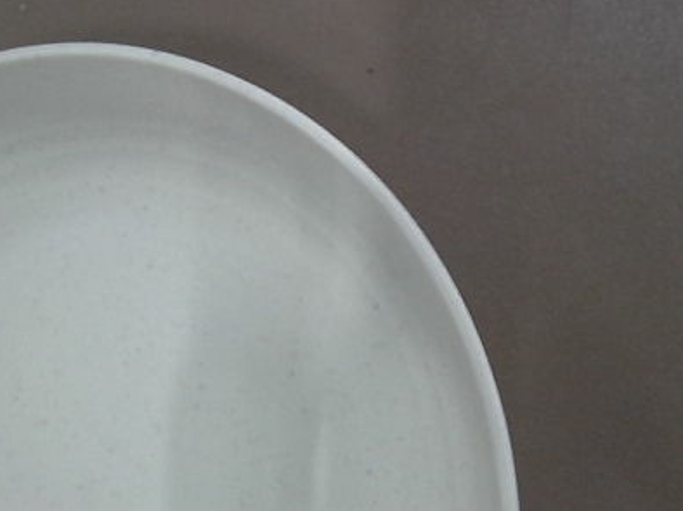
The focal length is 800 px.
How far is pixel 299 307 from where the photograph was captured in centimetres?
18.7

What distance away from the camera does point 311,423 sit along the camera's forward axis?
0.185m

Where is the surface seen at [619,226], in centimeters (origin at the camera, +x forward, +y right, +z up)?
(16.9, 6.0, 0.6)

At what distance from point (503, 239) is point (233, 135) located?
0.219ft

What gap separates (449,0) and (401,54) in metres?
0.017

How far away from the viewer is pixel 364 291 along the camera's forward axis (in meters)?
0.179

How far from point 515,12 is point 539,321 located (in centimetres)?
7.1

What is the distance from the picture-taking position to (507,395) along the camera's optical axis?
0.174 meters

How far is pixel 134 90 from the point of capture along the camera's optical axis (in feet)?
0.625

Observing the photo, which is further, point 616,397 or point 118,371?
point 118,371

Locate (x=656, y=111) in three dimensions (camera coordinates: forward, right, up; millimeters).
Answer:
(168, 69, 31)

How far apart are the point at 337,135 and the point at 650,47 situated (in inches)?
2.93

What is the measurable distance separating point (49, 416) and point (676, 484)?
0.146 m

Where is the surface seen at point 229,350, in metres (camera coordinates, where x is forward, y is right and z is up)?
(0.193, -0.026, -0.022)

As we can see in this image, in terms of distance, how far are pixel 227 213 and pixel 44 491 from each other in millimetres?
80

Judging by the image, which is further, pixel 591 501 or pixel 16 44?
pixel 16 44

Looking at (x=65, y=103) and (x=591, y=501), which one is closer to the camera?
(x=591, y=501)

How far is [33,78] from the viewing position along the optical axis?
7.57 inches

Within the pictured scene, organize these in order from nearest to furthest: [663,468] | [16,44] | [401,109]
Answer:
1. [663,468]
2. [401,109]
3. [16,44]

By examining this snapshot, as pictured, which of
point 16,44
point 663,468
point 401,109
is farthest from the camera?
point 16,44

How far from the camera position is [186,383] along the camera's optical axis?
0.642 ft

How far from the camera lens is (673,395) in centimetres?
16.3

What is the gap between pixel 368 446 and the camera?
0.587ft
